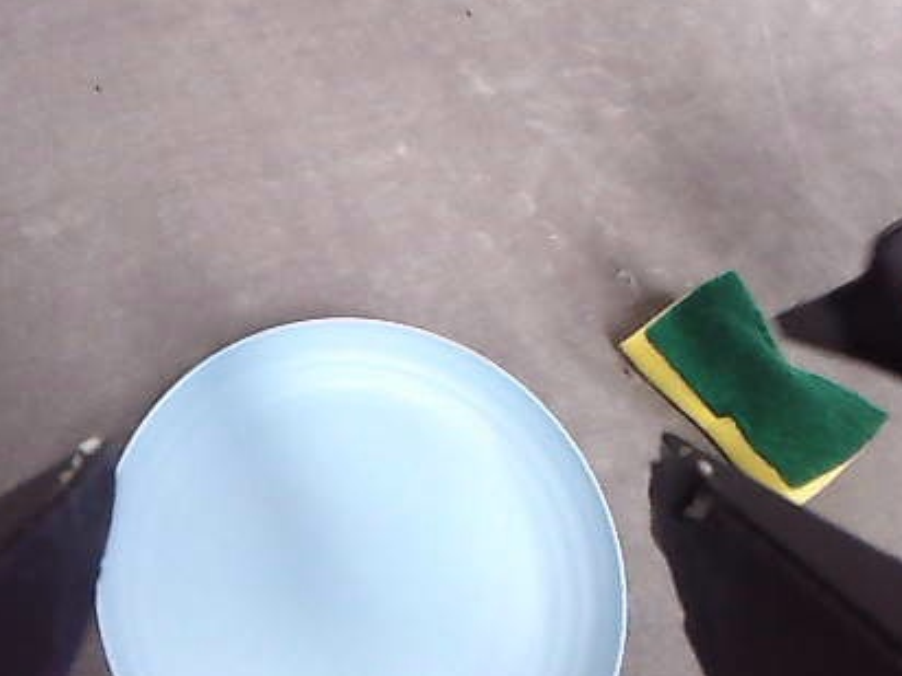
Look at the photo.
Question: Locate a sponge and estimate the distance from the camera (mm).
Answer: column 756, row 383, 458 millimeters

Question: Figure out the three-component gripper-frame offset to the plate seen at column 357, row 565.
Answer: 11 millimeters left; 176 millimeters down; 214 millimeters forward

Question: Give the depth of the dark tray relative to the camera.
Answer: Not in this picture

